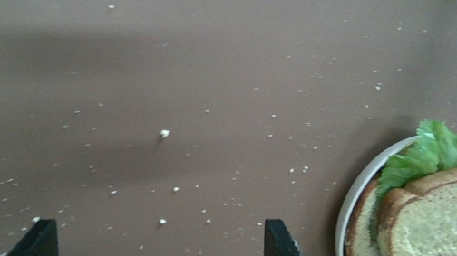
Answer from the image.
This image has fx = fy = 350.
Q: How much approach distance remains between the fingertips and the slice at (426, 214) (cm)? Format: JSON
A: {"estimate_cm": 14.9}
Q: How far is the slice at (426, 214) displaced sideways from the gripper fingers (cm)? Format: JSON Use signs: + is right.
A: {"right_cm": 23.1}
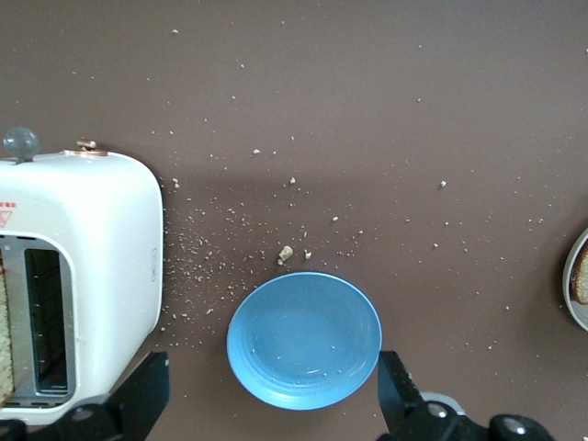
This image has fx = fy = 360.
Q: How much approach distance remains between the fingertips and the toaster (cm)? Format: JSON
A: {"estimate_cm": 10.2}
Q: How far is the toaster displaced sideways from the gripper fingers (cm)? Format: JSON Positive means right.
A: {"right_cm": -14.8}
